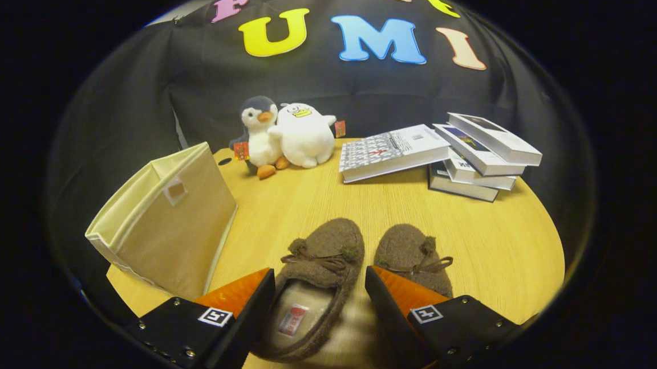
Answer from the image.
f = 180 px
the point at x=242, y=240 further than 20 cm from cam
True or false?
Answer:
True
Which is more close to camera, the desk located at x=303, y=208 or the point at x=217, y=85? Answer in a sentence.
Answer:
The desk located at x=303, y=208 is closer.
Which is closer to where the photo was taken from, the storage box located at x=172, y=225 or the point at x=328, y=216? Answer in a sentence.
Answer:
The storage box located at x=172, y=225 is nearer.
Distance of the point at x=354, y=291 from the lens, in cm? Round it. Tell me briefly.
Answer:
Looks like 19 cm.
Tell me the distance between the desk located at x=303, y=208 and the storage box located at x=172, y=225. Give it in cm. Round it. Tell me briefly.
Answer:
Just about 24 cm.
